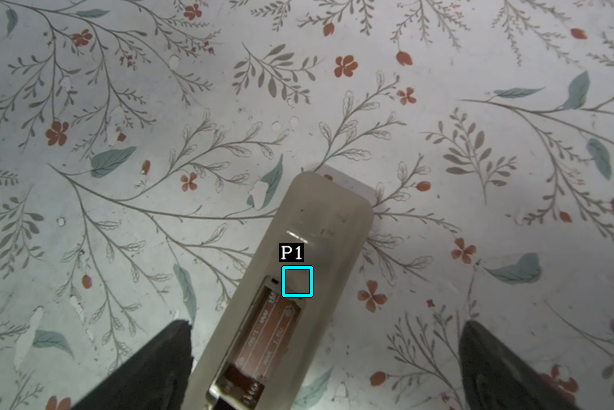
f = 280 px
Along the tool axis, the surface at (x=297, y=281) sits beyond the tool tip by 40 millimeters.
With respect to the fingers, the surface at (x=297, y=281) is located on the left.
